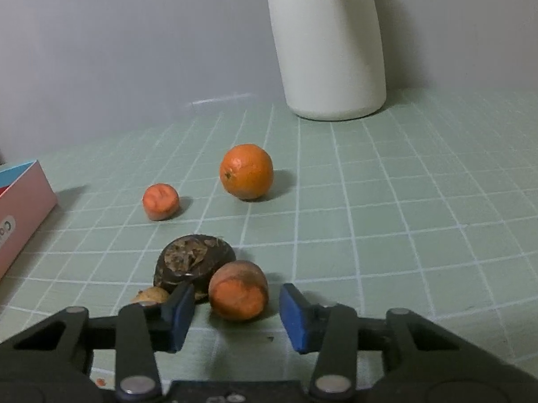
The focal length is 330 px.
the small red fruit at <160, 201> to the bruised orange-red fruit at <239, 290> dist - 13.4 cm
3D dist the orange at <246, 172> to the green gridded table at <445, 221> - 14.5 cm
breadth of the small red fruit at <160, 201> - 3.1 cm
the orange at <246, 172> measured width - 4.0 cm
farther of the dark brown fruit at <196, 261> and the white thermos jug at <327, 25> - The white thermos jug
